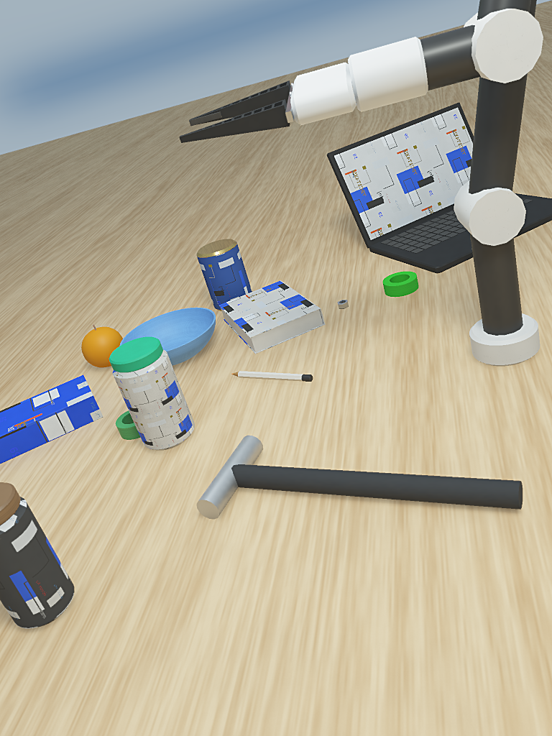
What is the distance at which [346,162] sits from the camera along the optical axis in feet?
4.094

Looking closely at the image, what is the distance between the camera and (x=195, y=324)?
3.689 ft

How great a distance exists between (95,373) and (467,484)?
698 millimetres

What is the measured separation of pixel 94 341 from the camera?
108.4cm

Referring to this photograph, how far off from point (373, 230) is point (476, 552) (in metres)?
0.803

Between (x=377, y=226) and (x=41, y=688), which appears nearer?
(x=41, y=688)

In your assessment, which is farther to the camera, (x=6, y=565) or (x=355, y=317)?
(x=355, y=317)

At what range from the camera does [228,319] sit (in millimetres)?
1128

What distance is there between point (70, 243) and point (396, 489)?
5.327ft

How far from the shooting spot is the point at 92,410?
3.142 feet

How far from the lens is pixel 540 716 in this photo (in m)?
0.436

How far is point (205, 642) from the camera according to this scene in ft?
1.847

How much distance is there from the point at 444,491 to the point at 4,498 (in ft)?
1.285

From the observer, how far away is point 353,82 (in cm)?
64.2

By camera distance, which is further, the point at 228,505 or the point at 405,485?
the point at 228,505

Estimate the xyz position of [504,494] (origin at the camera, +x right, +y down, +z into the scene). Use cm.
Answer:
(20.0, 11.0, 58.9)

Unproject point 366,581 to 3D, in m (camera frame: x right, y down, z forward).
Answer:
(0.077, 0.182, 0.574)
